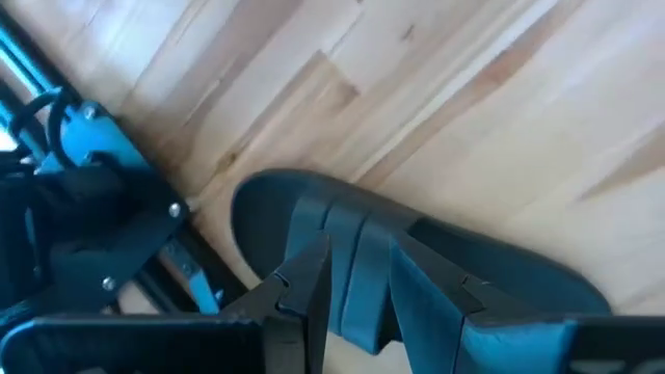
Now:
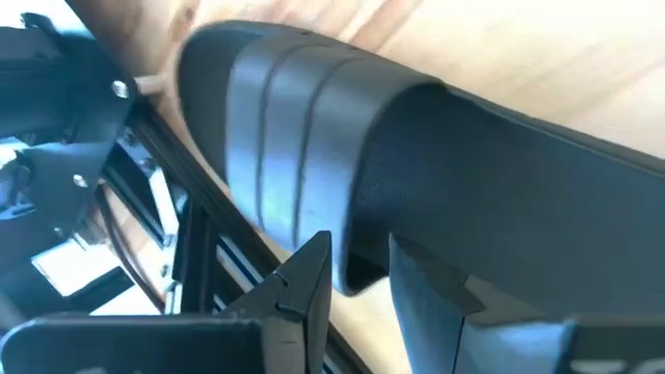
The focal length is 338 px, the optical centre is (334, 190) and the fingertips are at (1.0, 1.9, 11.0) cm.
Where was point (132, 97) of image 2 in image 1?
[182, 216]
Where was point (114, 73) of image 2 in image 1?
[170, 199]
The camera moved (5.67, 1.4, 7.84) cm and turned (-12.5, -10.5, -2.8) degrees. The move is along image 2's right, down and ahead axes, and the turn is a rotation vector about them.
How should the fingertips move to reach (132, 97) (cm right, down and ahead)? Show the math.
Same point in image 1: (182, 216)
Lens distortion: small
With the camera's turn undone = (182, 216) rotated by (12.5, 10.5, 2.8) degrees = (251, 137)
Parallax in x = 251 - 132 = 119 px
Pixels from centre = 251 - 334 = -83 px
Depth = (focal length * move right - pixels from centre * move ahead) / parallax = (338 * 5.67 - (-83) * 7.84) / 119 = (1916.46 - (-650.72)) / 119 = 2567.18 / 119 = 21.6 cm
Right of the camera: about -13.1 cm
Down from the camera: about -6.0 cm
Offset = (right, down, depth) - fingertips = (-13.1, -6.0, 21.6) - (1.0, 1.9, 11.0) = (-14.1, -7.9, 10.6) cm
Would the fingertips close on that exact spot? no
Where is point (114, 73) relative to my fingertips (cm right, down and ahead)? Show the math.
Same point in image 1: (170, 199)
Lens distortion: small
With the camera's turn undone = (170, 199) rotated by (12.5, 10.5, 2.8) degrees = (240, 120)
Parallax in x = 240 - 114 = 126 px
Pixels from centre = 240 - 334 = -94 px
Depth = (focal length * move right - pixels from centre * move ahead) / parallax = (338 * 5.67 - (-94) * 7.84) / 126 = (1916.46 - (-736.96)) / 126 = 2653.42 / 126 = 21.1 cm
Right of the camera: about -13.9 cm
Down from the camera: about -7.4 cm
Offset = (right, down, depth) - fingertips = (-13.9, -7.4, 21.1) - (1.0, 1.9, 11.0) = (-14.9, -9.3, 10.1) cm
Would the fingertips close on that exact spot? no
